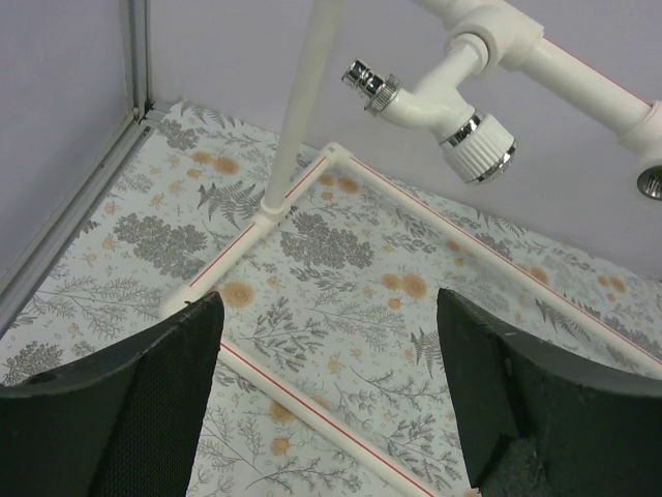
For the spot at pixel (573, 319) versus the spot at pixel (49, 42), the deeper object is the spot at pixel (573, 319).
Along the viewing axis, the spot at pixel (561, 209) lies beyond the spot at pixel (453, 397) by 68 cm.
The camera is separated from the spot at pixel (583, 291) by 79 cm.
The spot at pixel (453, 397) lies at a distance from the spot at pixel (561, 209) of about 80 cm.
Measured in 3D, the distance from the spot at pixel (306, 425) to the spot at pixel (573, 319) is 50 cm.
